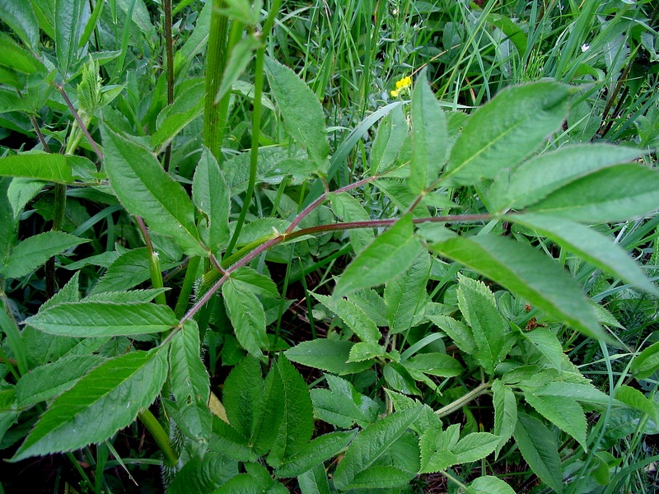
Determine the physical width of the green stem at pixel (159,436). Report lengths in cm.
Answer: About 0.8 cm.
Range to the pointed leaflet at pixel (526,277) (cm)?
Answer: About 31.0 cm.
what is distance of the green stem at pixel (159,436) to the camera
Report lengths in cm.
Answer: About 47.4 cm.
